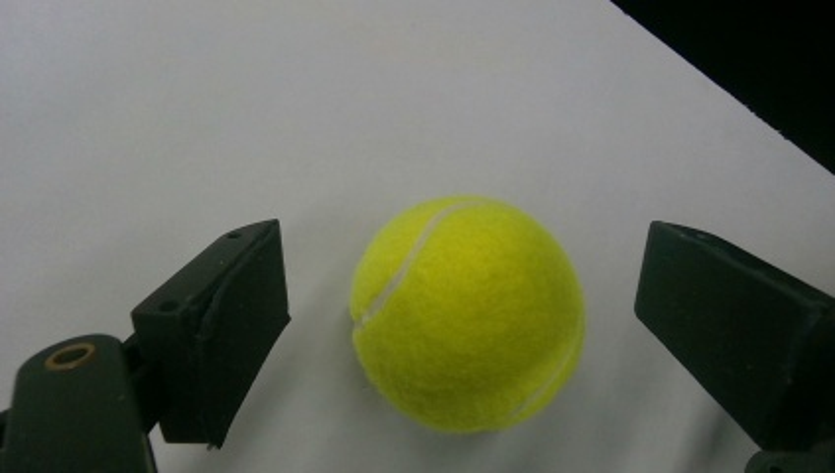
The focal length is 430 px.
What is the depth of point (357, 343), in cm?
11.5
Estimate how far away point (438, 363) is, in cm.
9.6
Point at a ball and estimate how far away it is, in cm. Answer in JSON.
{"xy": [469, 314], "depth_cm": 9.5}
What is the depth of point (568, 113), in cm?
21.1
